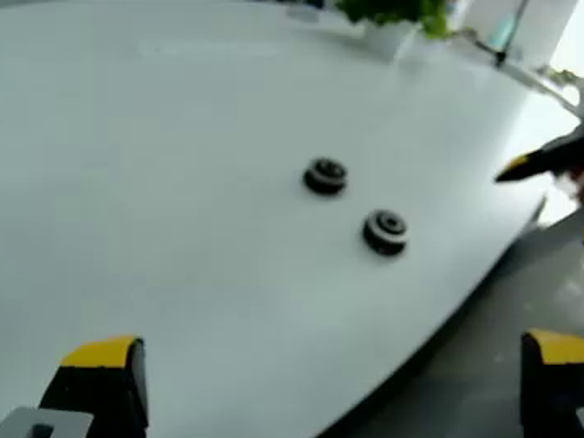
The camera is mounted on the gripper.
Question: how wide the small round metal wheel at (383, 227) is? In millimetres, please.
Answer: 38 millimetres

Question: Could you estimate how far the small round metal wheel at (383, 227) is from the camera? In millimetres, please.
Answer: 298 millimetres

